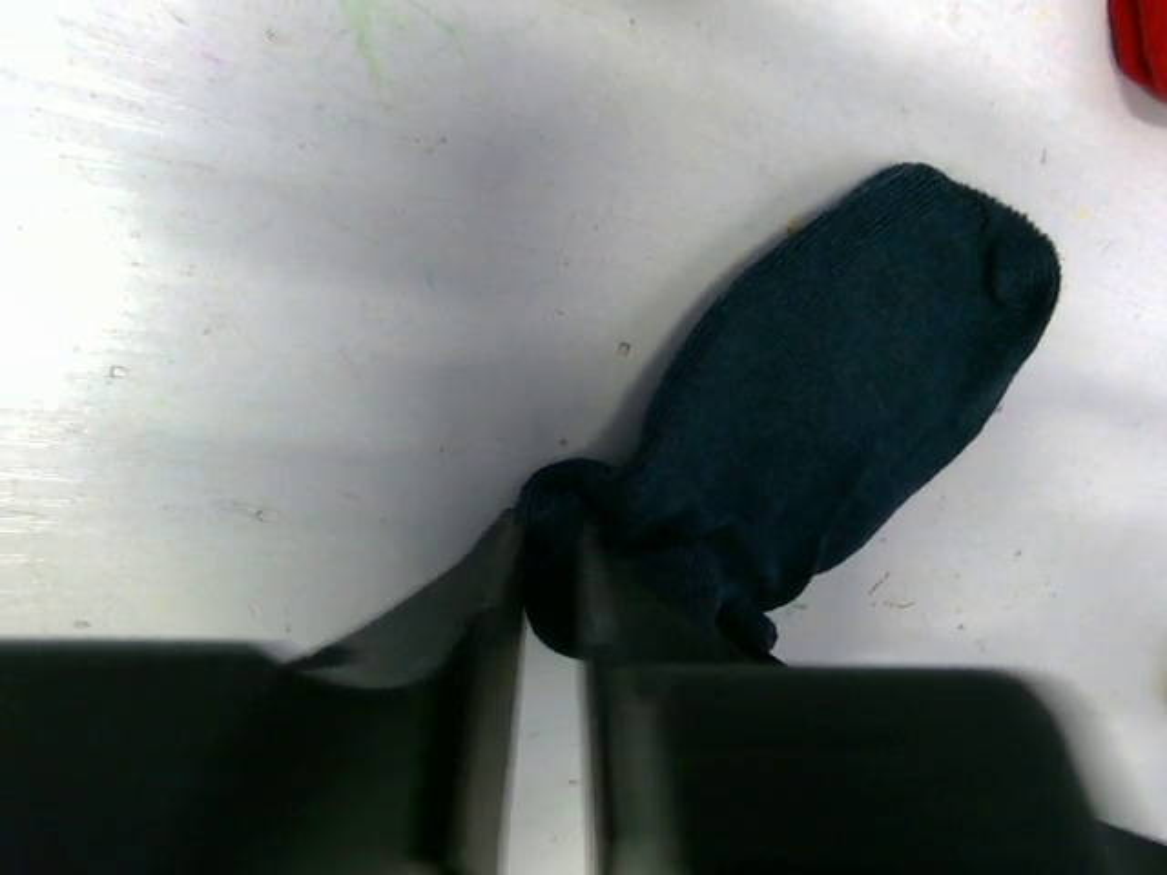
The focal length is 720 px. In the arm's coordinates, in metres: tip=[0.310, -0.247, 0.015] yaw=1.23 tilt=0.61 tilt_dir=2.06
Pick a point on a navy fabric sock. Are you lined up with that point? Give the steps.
Navy fabric sock: at (861, 354)
Spot straight below the gripper: (552, 526)
Error right in the picture ≈ 0.075 m
Error up in the picture ≈ 0.029 m
Picture right, in the arm's axes = (cos(yaw), sin(yaw)) = (cos(1.23), sin(1.23)) = (0.334, 0.942)
Picture up, in the arm's axes = (-sin(yaw), cos(yaw)) = (-0.942, 0.334)
Move = error right × picture right + error up × picture up = 0.075 × (0.334, 0.942) + 0.029 × (-0.942, 0.334) = (-0.002, 0.080) m
Target = tip + move = (0.310, -0.247) + (-0.002, 0.080) = (0.308, -0.167) m
Length of the move = √((-0.002)² + 0.080²) = 0.080 m
Lined up (within 0.02 m)? 0.080 ≥ 0.02, so no
